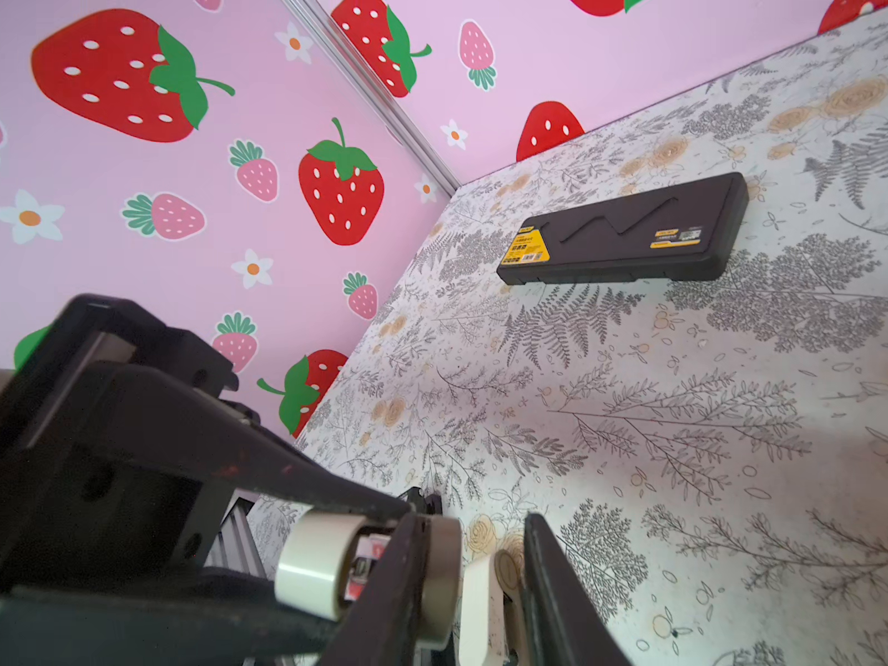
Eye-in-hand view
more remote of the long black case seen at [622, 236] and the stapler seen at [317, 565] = long black case
